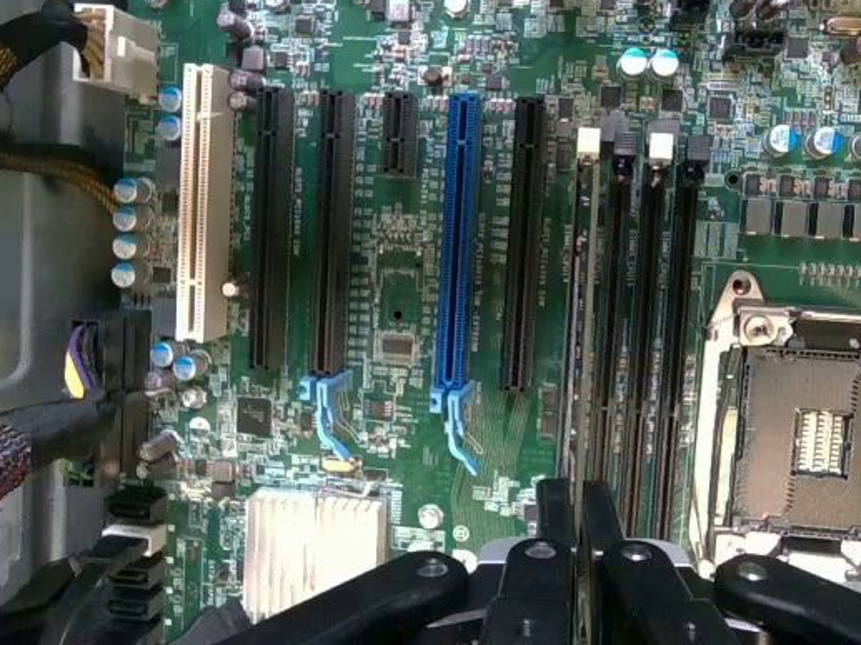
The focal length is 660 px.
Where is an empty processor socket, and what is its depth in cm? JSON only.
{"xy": [823, 437], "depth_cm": 20.3}
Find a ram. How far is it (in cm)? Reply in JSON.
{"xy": [578, 312], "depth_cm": 20.7}
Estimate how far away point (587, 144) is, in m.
0.186
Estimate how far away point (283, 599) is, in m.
0.212
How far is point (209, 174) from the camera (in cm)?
20.1
